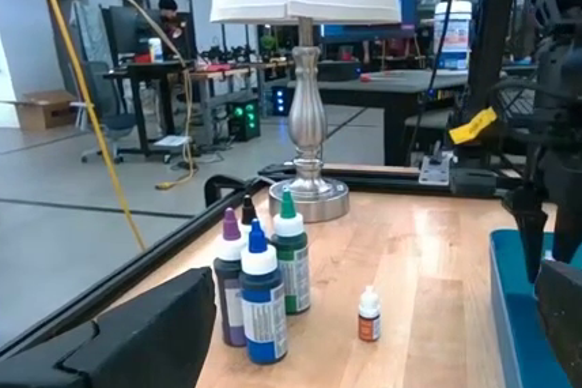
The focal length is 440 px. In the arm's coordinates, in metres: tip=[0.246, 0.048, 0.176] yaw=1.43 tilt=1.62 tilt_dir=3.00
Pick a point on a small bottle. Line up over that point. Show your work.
Small bottle: at (369, 306)
Where the gripper would land: below the image
Gap right in the image ≈ 0.018 m
Gap up in the image ≈ 0.238 m
Image right, in the arm's axes = (cos(yaw), sin(yaw)) = (cos(1.43), sin(1.43)) = (0.140, 0.990)
Image up, in the arm's axes = (-sin(yaw), cos(yaw)) = (-0.990, 0.140)
Move = gap right × image right + gap up × image up = 0.018 × (0.140, 0.990) + 0.238 × (-0.990, 0.140) = (-0.233, 0.051) m
New position = tip + move = (0.246, 0.048) + (-0.233, 0.051) = (0.013, 0.099) m
Distance to move = √((-0.233)² + 0.051²) = 0.239 m
Lined up already (within 0.02 m)? 0.239 ≥ 0.02, so no
